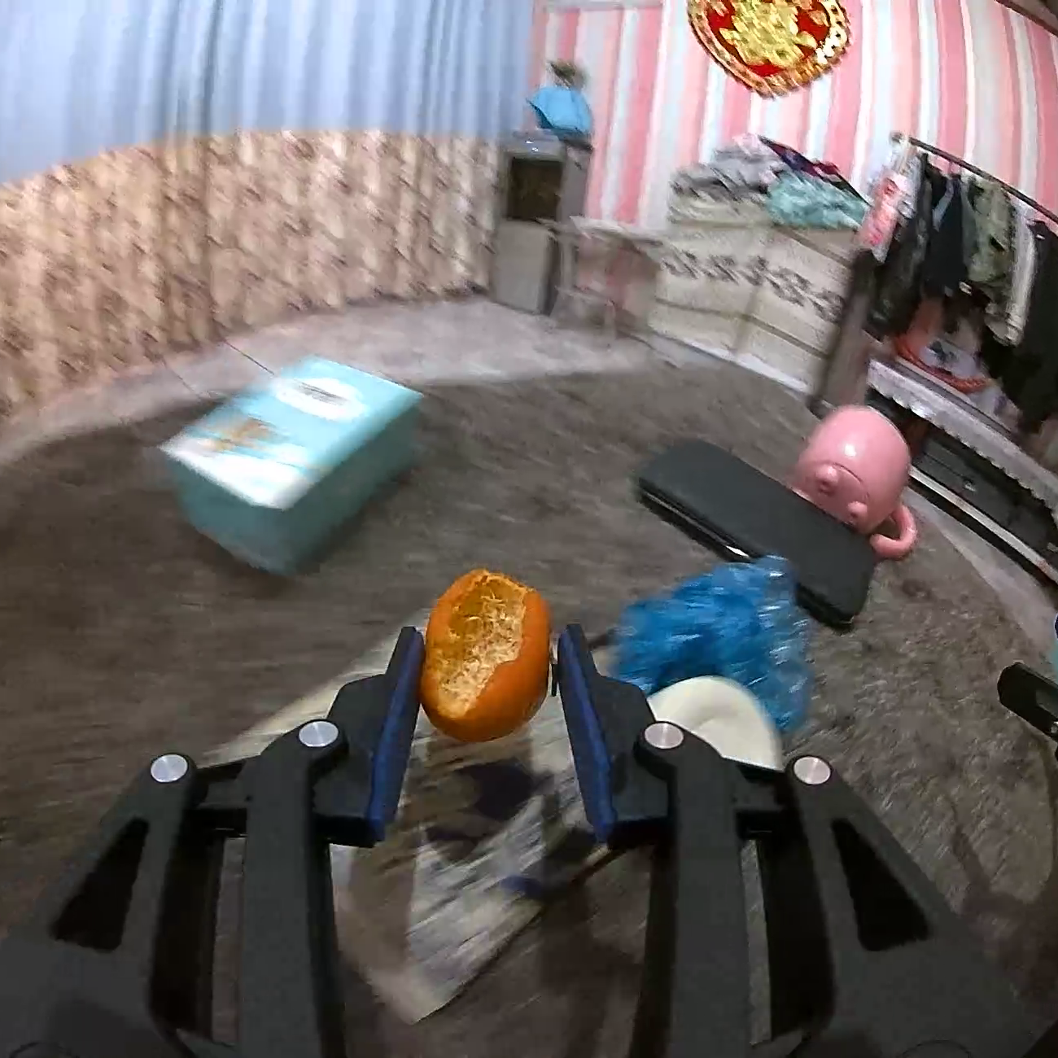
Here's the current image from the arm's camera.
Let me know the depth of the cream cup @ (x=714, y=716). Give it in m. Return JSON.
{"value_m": 0.132}
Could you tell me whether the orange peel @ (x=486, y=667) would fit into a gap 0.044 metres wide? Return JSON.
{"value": true}
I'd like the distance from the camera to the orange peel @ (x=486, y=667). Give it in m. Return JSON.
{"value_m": 0.103}
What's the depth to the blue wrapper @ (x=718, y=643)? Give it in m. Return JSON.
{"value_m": 0.150}
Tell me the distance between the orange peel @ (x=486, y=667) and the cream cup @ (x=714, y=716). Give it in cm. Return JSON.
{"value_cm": 7.9}
